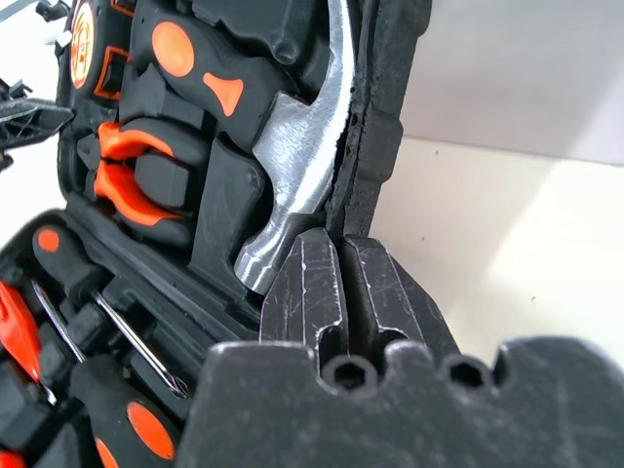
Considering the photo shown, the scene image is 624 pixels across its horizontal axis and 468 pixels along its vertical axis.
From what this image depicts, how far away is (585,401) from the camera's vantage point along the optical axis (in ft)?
0.14

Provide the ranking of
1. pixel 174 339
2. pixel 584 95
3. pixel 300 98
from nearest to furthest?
1. pixel 300 98
2. pixel 174 339
3. pixel 584 95

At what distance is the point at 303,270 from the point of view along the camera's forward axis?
0.246 ft

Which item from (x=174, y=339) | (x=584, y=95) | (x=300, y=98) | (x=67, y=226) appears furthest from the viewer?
(x=67, y=226)

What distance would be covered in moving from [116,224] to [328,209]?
4.59 inches

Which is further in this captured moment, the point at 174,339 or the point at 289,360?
the point at 174,339

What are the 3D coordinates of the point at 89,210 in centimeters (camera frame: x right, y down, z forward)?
(-11.0, -1.0, 19.4)

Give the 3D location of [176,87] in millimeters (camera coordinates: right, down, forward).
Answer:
(-52, -57, 153)

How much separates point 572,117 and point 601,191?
0.04 m

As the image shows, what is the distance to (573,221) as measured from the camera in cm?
13.9

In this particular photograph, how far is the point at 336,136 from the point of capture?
9.9 cm

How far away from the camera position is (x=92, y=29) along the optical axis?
19.5cm

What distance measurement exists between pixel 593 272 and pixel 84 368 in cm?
19.9

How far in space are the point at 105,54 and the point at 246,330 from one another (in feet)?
0.54

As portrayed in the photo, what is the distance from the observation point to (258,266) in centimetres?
11.7

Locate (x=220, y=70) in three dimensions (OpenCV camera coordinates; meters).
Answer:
(-0.031, -0.056, 0.135)

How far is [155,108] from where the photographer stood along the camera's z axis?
0.17 meters

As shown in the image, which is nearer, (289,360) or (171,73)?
(289,360)

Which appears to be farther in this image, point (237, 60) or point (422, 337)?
point (237, 60)

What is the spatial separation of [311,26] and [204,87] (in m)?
0.05

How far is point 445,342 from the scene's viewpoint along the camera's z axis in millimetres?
62

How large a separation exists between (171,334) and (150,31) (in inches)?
4.94

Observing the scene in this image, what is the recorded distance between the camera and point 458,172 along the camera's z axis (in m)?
0.17
